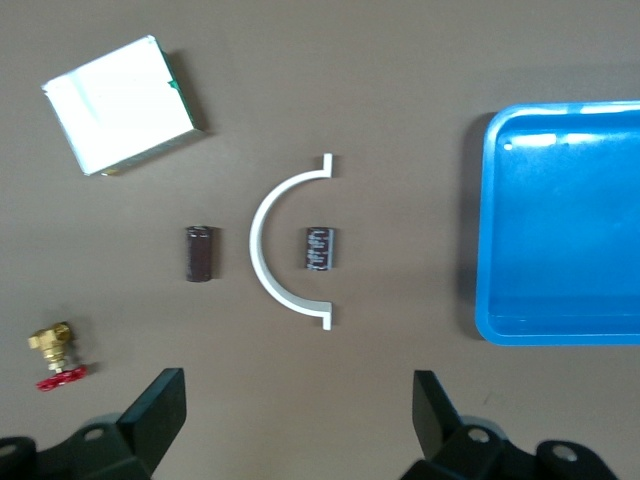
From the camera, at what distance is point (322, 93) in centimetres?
42.7

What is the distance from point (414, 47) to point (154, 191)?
1.097ft

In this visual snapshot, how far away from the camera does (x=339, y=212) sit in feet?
1.477

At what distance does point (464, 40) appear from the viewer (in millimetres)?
412

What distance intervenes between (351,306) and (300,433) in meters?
0.187

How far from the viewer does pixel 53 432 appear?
0.516m

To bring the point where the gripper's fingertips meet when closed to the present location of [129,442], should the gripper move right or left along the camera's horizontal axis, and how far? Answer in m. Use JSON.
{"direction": "left", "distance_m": 0.046}

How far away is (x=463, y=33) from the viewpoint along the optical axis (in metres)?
0.411

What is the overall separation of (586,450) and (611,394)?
0.502 m

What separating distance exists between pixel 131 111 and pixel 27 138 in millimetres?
151

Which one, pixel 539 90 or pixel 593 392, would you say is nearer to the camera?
pixel 539 90

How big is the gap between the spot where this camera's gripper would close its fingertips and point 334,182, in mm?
311

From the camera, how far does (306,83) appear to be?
426 millimetres

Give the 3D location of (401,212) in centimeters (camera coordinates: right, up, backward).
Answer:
(9.0, 3.7, -44.7)

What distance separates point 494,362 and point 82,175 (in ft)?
1.789

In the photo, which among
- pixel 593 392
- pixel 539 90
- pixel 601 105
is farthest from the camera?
pixel 593 392

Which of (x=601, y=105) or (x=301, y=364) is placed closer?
(x=601, y=105)

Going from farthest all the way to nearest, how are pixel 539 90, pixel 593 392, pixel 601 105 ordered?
pixel 593 392, pixel 539 90, pixel 601 105

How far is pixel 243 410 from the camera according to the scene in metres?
0.501

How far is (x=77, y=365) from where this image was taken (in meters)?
0.496

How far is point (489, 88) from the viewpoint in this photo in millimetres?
420

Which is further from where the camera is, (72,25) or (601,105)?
(72,25)

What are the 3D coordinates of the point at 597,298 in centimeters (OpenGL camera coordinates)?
(32.6, -6.4, -45.6)

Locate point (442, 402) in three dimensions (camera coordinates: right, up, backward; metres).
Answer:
(0.038, -0.051, -0.124)

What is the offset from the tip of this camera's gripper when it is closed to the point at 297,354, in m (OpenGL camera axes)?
(-0.022, -0.075, -0.320)

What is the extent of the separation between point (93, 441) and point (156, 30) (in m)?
0.445

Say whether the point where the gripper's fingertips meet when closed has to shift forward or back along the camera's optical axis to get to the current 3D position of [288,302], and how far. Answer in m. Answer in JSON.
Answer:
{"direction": "forward", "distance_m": 0.283}
